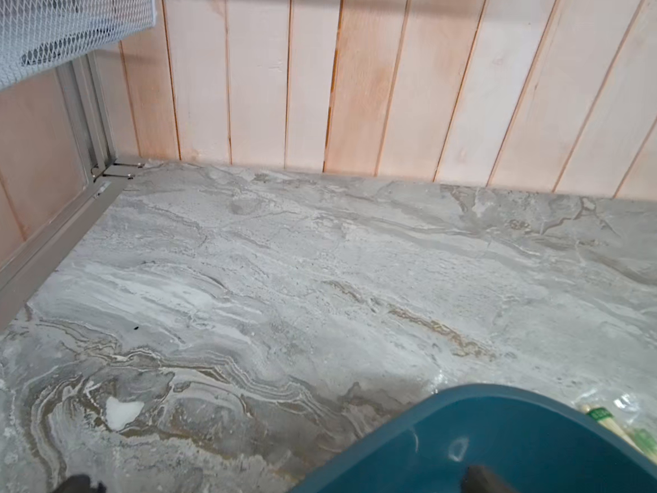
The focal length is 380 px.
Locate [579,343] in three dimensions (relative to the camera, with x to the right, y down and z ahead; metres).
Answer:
(0.163, 0.061, 0.274)

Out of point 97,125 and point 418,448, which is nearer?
point 418,448

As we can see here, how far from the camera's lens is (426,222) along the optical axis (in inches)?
14.58

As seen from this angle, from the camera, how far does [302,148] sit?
462 millimetres

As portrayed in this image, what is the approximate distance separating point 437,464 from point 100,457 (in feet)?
0.524

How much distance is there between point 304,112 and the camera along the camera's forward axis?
44.2cm

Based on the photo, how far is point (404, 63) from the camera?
1.382ft

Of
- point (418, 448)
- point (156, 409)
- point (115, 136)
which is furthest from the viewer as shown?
point (115, 136)

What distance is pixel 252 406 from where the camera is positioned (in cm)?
20.2

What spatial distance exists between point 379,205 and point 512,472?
25.3cm

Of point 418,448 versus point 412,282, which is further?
point 412,282

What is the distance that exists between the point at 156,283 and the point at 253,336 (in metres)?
0.088

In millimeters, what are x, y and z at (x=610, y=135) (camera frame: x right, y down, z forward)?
(297, -109, 461)

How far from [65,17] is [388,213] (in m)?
0.288

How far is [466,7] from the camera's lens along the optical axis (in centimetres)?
39.9

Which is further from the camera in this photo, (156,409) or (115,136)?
(115,136)

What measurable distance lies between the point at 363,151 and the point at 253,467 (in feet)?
1.182

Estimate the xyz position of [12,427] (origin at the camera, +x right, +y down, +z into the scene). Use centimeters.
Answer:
(-16.5, 8.9, 17.3)

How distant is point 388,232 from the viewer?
13.80 inches

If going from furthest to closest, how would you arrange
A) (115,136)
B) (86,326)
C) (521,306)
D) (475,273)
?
(115,136) → (475,273) → (521,306) → (86,326)

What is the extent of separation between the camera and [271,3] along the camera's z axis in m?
0.392

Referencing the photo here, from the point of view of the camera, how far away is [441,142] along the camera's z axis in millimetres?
461

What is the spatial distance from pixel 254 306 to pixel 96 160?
306mm
